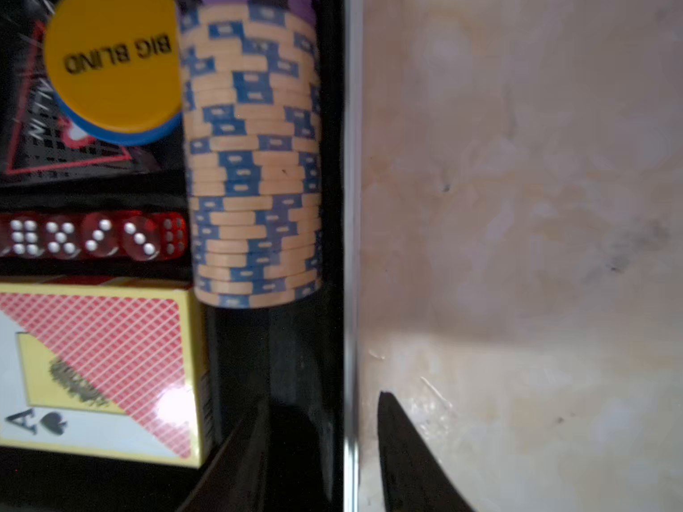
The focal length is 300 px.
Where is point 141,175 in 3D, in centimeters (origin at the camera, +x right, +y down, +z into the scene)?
(-7.5, -2.8, 10.5)

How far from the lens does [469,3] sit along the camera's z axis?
10.5cm

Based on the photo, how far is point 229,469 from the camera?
0.07 meters

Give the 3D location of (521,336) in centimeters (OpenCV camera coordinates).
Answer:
(6.7, 2.8, 12.2)

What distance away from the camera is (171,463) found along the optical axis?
10.9 cm

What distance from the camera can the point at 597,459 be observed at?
0.13m

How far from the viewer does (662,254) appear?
0.12 m

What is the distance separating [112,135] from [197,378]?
0.08 m

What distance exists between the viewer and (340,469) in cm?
12.6

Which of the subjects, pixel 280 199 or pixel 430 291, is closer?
pixel 280 199

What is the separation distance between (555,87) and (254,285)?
11.7 cm

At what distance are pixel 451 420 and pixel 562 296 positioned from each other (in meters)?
0.06

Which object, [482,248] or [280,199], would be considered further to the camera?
[482,248]

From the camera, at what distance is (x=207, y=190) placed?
74 millimetres

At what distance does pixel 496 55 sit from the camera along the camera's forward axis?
0.351 feet

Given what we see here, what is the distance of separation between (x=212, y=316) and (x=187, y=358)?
0.053 feet

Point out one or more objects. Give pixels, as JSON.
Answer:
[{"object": "side wall", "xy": [351, 216]}]
